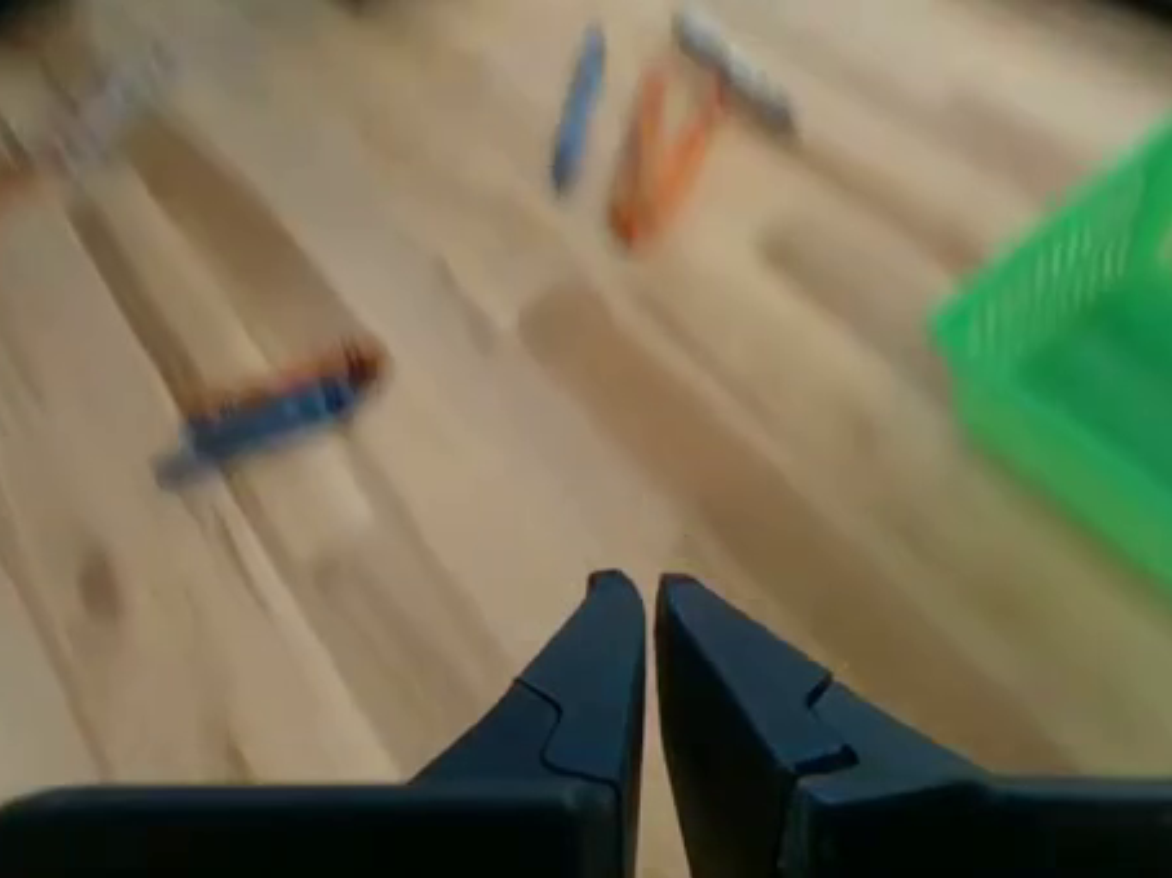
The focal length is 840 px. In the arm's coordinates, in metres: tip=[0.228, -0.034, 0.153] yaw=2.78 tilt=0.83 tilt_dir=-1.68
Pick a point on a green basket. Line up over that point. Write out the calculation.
Green basket: pixel (1165, 344)
Spot straight below the gripper: (750, 750)
Gap right in the picture ≈ 0.148 m
Gap up in the picture ≈ 0.128 m
Picture right, in the arm's axes = (cos(yaw), sin(yaw)) = (cos(2.78), sin(2.78)) = (-0.935, 0.354)
Picture up, in the arm's axes = (-sin(yaw), cos(yaw)) = (-0.354, -0.935)
Move = gap right × picture right + gap up × picture up = 0.148 × (-0.935, 0.354) + 0.128 × (-0.354, -0.935) = (-0.184, -0.067) m
New position = tip + move = (0.228, -0.034) + (-0.184, -0.067) = (0.044, -0.101) m
Length of the move = √((-0.184)² + (-0.067)²) = 0.196 m
Lined up before the move (within 0.02 m)? 0.196 ≥ 0.02, so no
